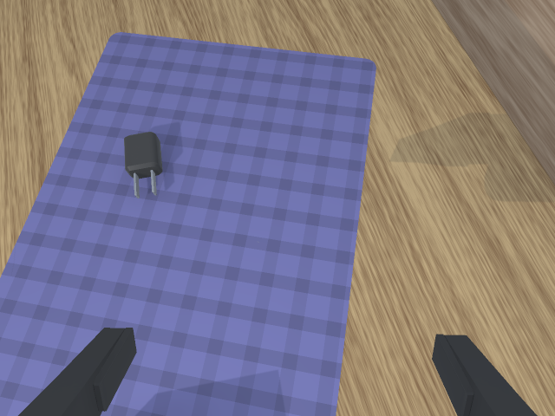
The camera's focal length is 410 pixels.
Q1. Which has the larger depth value, the spot at (x=292, y=404) or the charger near (x=143, y=159)?
A1. The charger near (x=143, y=159)

Q2. Between the spot at (x=368, y=265) and the charger near (x=143, y=159), what's the distance?
A2. 178 millimetres

Q3. Camera distance of the spot at (x=221, y=395)?
A3. 251 millimetres

Q4. Need depth of the spot at (x=429, y=276) from the camera.
A4. 275 millimetres

Q5. Camera distance of the spot at (x=32, y=222)?
A5. 303 millimetres

Q6. Please tell me the depth of the spot at (x=76, y=181) as seen from the camera.
A6. 315 millimetres

Q7. What's the depth to the spot at (x=368, y=265)?
A7. 279 millimetres

